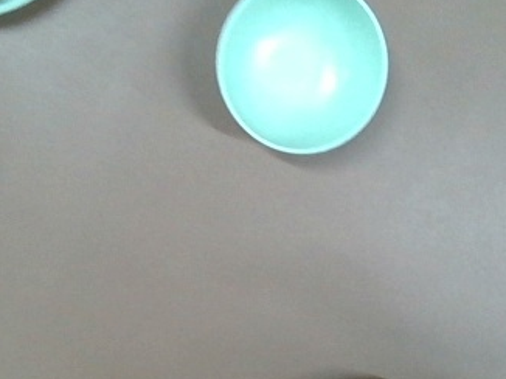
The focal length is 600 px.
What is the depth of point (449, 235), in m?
0.574
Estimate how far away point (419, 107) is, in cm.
54.4
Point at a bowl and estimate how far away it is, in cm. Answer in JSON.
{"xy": [301, 45], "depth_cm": 50.8}
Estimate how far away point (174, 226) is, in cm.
54.4
